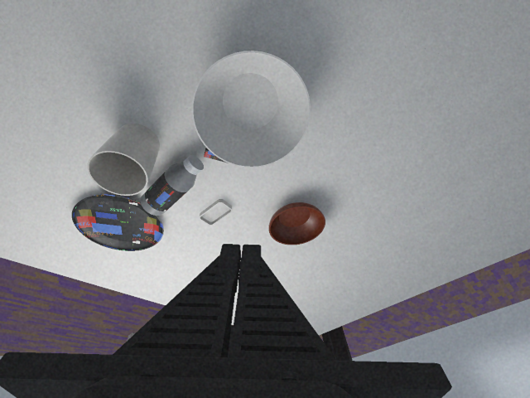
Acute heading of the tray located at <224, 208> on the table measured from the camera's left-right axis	39 deg
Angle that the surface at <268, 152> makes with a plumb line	30 deg
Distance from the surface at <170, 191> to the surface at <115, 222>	7 inches
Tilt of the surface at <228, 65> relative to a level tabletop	57 deg
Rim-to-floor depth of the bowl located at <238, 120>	2 inches
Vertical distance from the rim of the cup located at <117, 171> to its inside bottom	3 inches
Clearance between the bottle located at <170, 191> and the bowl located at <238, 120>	2 inches
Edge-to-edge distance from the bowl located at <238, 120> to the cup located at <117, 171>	3 inches
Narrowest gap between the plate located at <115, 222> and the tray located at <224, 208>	3 inches
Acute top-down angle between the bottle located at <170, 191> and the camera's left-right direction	42 deg
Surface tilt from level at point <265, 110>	0 deg
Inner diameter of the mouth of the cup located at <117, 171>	3 inches
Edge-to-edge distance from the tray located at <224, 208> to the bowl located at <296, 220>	3 inches
